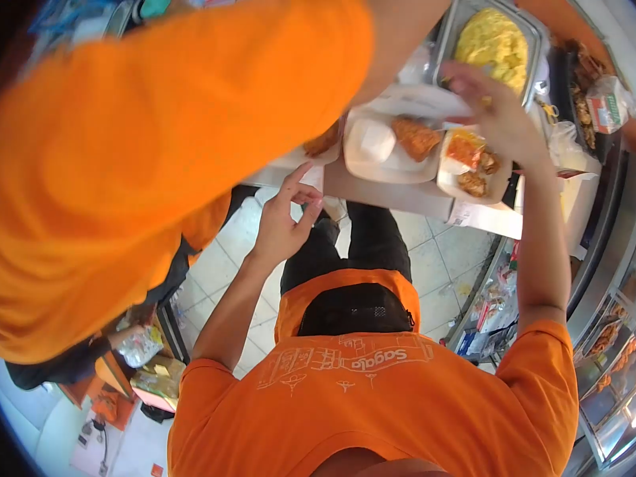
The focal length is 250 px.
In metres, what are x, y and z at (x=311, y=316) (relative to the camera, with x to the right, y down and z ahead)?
(-0.014, 0.150, 0.454)

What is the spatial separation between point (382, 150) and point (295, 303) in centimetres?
37.5

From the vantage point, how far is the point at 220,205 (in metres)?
0.515

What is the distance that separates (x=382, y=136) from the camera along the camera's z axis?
40.3 cm

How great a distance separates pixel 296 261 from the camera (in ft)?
2.356

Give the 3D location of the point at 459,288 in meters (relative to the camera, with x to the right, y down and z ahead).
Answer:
(1.016, 0.368, 1.530)

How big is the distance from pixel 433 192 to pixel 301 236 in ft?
0.997

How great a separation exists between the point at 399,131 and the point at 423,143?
0.051 metres

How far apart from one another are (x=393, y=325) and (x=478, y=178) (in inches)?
14.43

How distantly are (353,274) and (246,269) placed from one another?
0.283 meters

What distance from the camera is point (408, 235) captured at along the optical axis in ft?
4.648

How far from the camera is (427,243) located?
4.653ft

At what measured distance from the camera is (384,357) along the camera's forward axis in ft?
0.884

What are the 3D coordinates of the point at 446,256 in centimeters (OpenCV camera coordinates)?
(83.2, 12.0, 143.1)

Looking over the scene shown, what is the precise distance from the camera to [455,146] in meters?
0.389

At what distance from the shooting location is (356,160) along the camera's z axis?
41.5 centimetres

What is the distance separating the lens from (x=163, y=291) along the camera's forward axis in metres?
0.422
